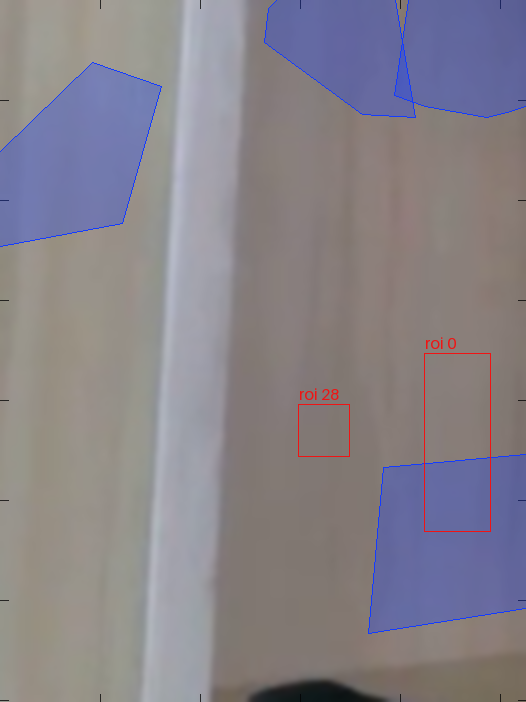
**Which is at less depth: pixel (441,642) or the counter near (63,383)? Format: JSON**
{"value": "counter near (63,383)"}

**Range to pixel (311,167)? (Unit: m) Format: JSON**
{"value_m": 0.847}

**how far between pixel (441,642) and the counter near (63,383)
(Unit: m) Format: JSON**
{"value_m": 0.644}

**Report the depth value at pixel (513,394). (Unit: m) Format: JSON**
{"value_m": 0.966}

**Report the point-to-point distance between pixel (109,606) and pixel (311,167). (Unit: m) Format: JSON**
{"value_m": 0.572}

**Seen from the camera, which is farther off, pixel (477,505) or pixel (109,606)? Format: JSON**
{"value": "pixel (477,505)"}

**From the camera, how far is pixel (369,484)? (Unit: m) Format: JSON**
{"value_m": 0.872}

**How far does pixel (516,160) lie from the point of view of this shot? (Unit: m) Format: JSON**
{"value_m": 0.974}

